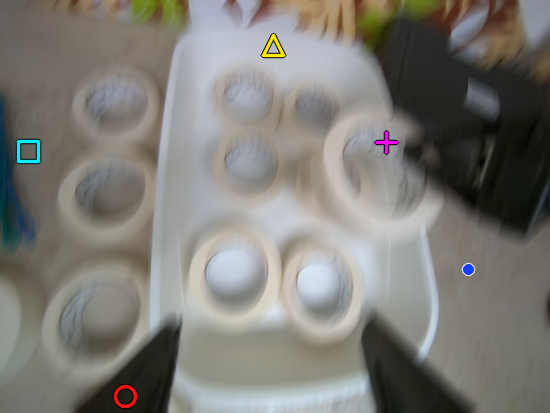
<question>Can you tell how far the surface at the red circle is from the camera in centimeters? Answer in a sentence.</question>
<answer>It's 6.4 cm away.</answer>
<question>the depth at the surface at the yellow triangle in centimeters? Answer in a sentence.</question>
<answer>The depth is 38.5 cm.</answer>
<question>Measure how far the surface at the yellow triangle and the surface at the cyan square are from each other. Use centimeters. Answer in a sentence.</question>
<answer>I get 39.8 cm.</answer>
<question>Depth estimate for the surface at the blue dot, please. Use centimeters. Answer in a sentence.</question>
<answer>It's 40.5 cm away.</answer>
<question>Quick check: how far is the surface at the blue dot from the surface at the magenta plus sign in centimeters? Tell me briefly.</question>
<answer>Somewhere around 33.2 cm.</answer>
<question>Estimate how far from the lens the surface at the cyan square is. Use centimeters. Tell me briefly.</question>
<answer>33.0 cm.</answer>
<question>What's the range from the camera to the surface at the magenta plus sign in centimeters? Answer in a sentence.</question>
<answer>That's 22.7 cm.</answer>
